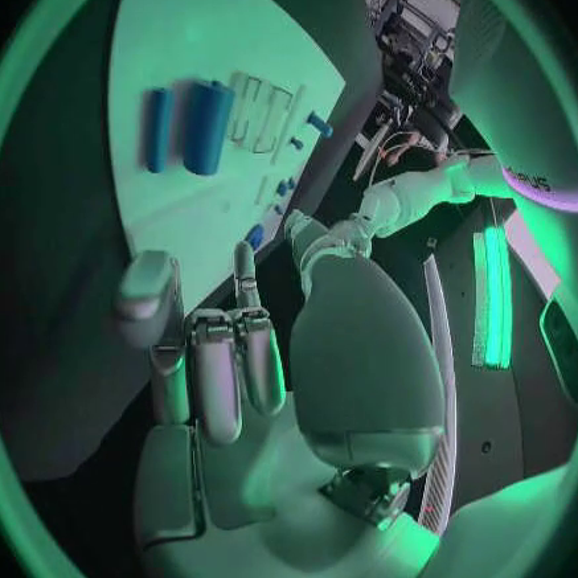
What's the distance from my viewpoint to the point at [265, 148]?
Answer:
19.2 centimeters
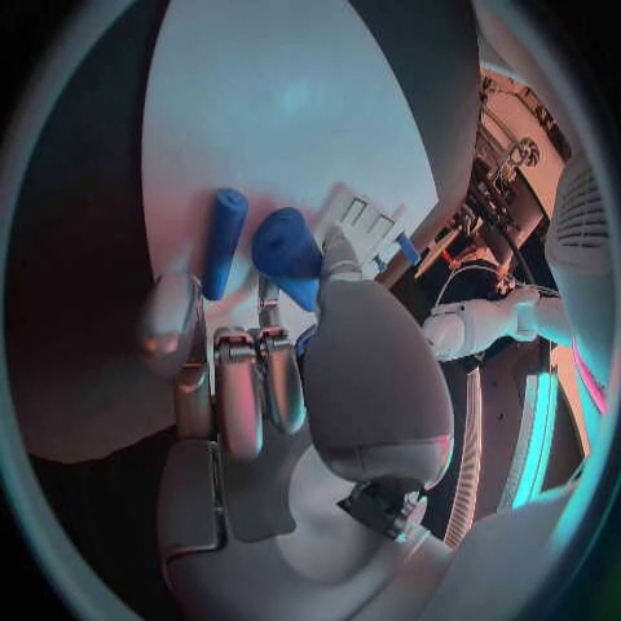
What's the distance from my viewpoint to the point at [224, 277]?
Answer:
9.0 centimeters
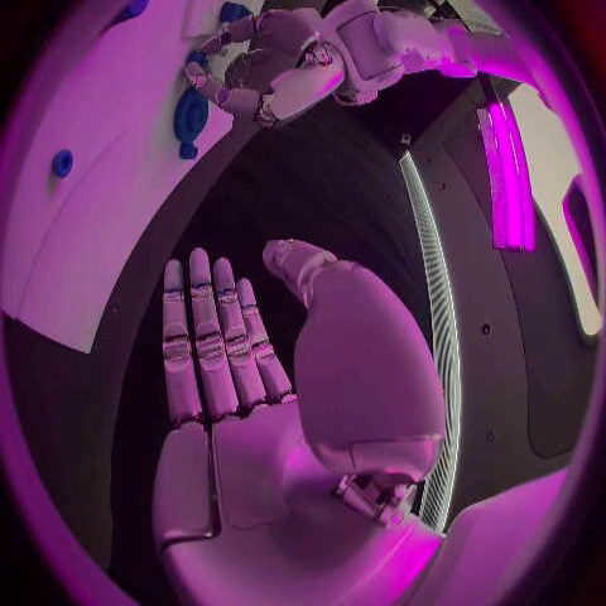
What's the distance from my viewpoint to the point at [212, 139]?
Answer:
22.4 centimeters
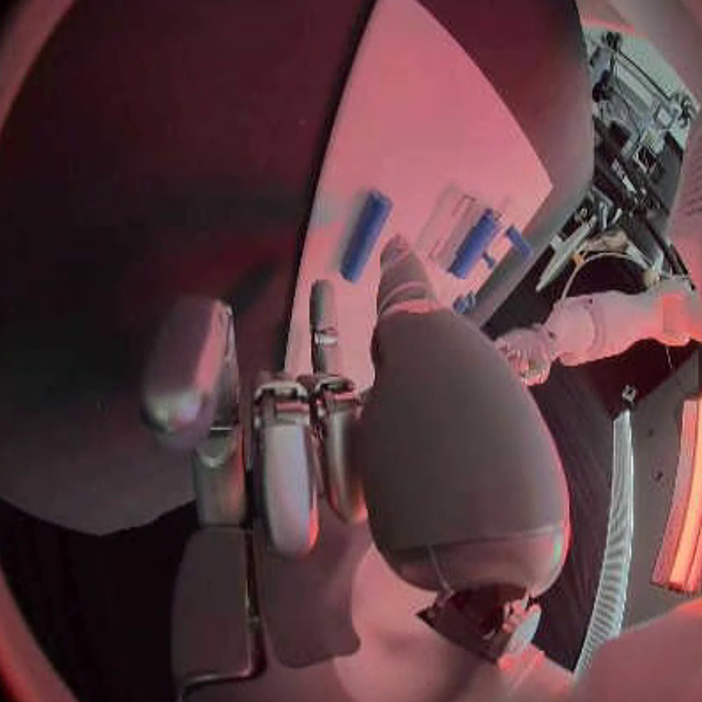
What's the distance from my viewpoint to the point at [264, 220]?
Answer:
10.9 centimeters
